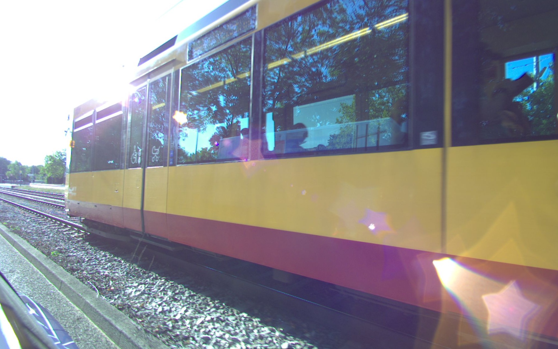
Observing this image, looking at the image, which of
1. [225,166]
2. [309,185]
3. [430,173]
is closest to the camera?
[430,173]

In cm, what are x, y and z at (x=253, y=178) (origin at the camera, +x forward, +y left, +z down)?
(296, 22, 5)

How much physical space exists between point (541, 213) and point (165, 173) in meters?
3.96

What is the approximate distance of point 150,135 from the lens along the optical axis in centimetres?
457

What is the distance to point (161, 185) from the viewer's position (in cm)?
416

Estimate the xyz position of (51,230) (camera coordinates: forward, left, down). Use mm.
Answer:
(8350, 6440, 1597)

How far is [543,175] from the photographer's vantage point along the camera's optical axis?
152cm

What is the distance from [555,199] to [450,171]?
0.49 metres

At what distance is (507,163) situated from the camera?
162 centimetres

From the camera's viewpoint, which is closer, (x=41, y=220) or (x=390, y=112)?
(x=390, y=112)

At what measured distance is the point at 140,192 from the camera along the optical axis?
15.1 feet

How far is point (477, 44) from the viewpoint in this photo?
1753mm

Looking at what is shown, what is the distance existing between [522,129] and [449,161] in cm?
38

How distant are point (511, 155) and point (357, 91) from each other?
109cm

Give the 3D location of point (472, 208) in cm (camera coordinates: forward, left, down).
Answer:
(171, -117, 20)

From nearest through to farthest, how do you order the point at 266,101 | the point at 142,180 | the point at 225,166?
the point at 266,101 < the point at 225,166 < the point at 142,180

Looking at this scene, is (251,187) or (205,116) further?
(205,116)

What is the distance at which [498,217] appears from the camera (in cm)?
162

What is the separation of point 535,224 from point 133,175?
4938 mm

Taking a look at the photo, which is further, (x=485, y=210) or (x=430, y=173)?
(x=430, y=173)

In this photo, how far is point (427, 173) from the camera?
1.88 meters

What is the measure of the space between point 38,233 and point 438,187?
9363 millimetres

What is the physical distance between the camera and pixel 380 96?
209 centimetres
